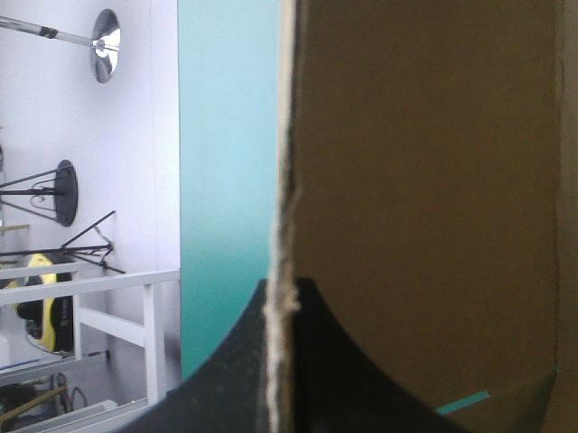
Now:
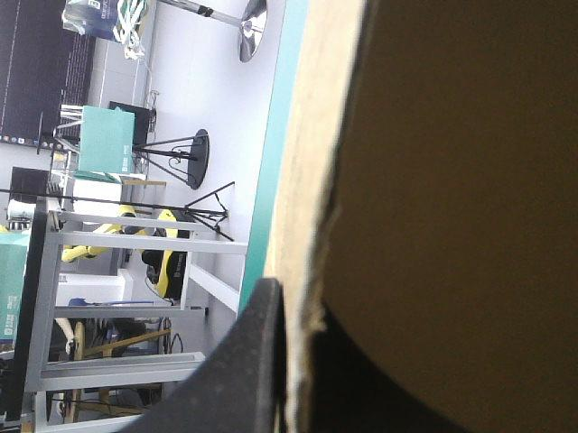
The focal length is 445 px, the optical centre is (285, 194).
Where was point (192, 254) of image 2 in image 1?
[80, 297]
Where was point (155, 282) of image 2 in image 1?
[39, 337]
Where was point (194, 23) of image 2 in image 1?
[35, 46]
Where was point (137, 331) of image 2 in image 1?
[27, 396]
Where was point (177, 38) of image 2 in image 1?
[15, 64]
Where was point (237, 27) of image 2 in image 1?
[87, 47]
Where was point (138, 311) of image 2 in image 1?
[23, 374]
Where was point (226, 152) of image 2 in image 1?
[99, 179]
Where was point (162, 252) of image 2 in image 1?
[41, 301]
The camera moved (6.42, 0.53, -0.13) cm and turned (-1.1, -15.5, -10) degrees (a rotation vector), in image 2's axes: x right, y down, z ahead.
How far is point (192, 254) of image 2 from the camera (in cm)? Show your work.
Match in image 1: (80, 297)
Lens distortion: small
Corrected for the turn = (80, 297) rotated by (1.1, 15.5, 10) degrees = (200, 256)
Shift in x = 200 − 192 = 8 px, too small to triangulate
Depth by eye ≈ 327.1 cm
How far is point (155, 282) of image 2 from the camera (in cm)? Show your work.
Match in image 1: (39, 337)
Lens distortion: small
Corrected for the turn = (39, 337) rotated by (1.1, 15.5, 10) degrees = (162, 283)
Shift in x = 162 − 155 = 7 px, too small to triangulate
Depth by eye ≈ 357.0 cm
